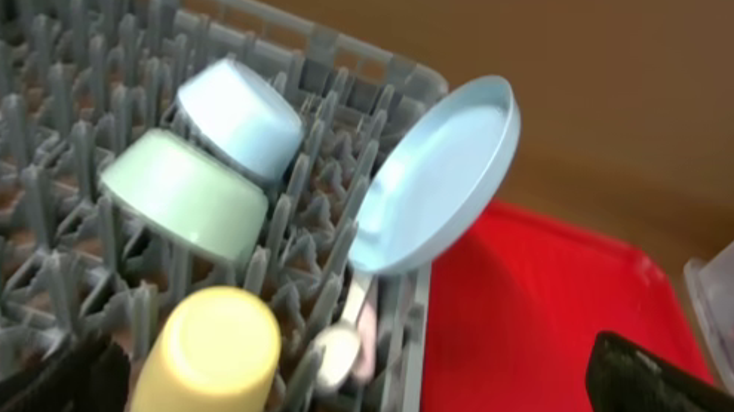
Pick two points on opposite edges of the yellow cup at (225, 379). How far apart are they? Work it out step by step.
Real span ≈ 5.8 cm
Edges: (151, 355), (267, 394)
Apparent span = √((267 − 151)² + (394 − 355)²) = 122 px
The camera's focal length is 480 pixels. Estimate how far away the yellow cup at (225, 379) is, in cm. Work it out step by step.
Distance = focal length × real span / apparent span = 480 × 5.8 / 122 = 22.8 cm
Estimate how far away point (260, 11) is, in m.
0.54
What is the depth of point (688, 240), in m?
0.64
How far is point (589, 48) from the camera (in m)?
0.62
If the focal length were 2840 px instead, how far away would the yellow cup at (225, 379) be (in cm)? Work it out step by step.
Distance = focal length × real span / apparent span = 2840 × 5.8 / 122 = 135.0 cm
